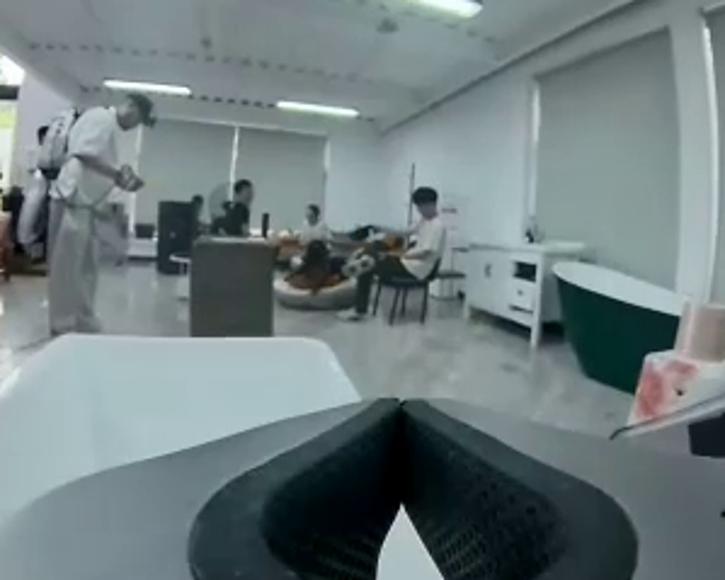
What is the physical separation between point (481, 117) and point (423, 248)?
194.3 cm

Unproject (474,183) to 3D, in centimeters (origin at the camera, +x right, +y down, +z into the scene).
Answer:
(130.8, -123.0, 402.8)

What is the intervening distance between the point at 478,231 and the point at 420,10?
243.3 cm

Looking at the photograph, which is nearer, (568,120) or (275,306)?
(568,120)

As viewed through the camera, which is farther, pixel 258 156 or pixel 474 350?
pixel 258 156

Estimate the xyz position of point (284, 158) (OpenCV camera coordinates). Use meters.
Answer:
(-1.123, -1.827, 4.915)

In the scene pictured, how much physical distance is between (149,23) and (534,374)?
15.802 feet

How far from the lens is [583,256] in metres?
2.809

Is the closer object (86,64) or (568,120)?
(568,120)

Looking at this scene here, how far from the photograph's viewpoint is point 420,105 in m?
4.760

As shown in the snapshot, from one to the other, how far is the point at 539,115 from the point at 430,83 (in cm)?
197.7

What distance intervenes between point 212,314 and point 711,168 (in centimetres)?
323.6

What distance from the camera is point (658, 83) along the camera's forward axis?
1958 mm

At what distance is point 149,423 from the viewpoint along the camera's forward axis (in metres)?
0.904

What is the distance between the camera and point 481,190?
3917mm

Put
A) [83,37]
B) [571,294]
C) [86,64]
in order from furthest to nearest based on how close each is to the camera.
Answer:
[86,64] → [83,37] → [571,294]

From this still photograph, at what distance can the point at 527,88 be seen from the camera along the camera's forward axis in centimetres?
309.8

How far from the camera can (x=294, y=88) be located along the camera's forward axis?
174.72 inches

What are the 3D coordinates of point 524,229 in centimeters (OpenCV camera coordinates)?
(157.7, -55.7, 331.9)

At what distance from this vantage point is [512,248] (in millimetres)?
2932

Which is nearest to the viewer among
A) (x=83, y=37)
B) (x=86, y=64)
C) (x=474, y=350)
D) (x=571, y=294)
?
(x=571, y=294)

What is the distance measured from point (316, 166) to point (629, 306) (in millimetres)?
4360

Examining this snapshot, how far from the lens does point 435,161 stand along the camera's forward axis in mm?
4721
